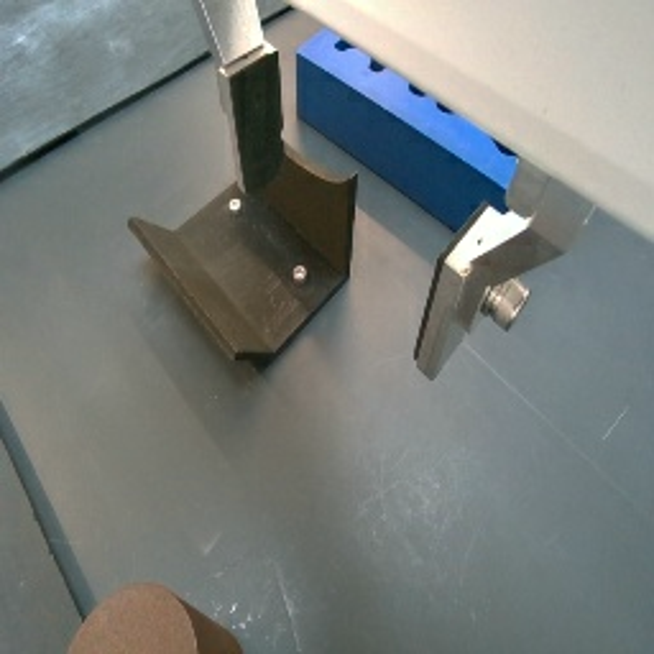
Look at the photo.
1. From the camera, how far is pixel (639, 297)? A rough figure will do. Reply in plain English.
Roughly 0.30 m.
2. camera to pixel (341, 606) distance pls
A rough figure will do. Reply in plain English.
It's 0.21 m away.
3. Depth order question: does pixel (351, 312) come after pixel (346, 185) going away from the camera? True or false?
True.
4. Depth of pixel (279, 358) from the viewer? A rough figure will do. Reply in plain English.
The depth is 0.28 m.
